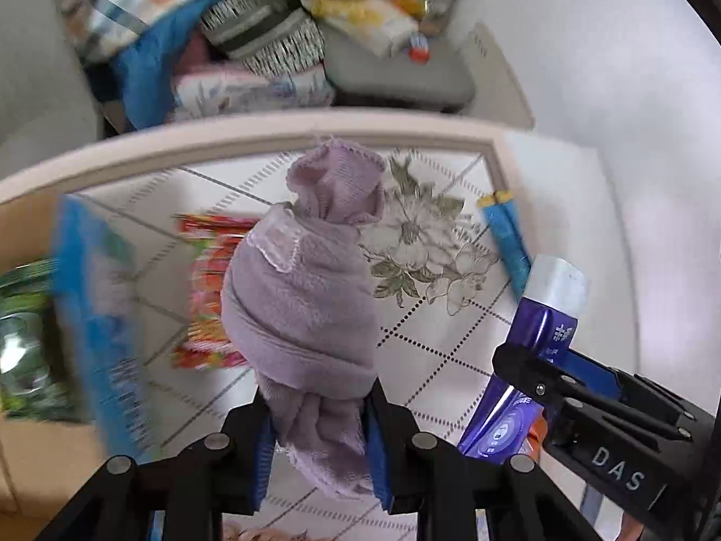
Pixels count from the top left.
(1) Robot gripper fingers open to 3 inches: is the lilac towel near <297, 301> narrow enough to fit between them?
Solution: yes
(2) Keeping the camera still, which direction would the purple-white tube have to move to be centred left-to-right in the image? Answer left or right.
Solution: left
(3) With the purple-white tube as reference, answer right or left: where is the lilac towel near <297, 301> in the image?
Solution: left
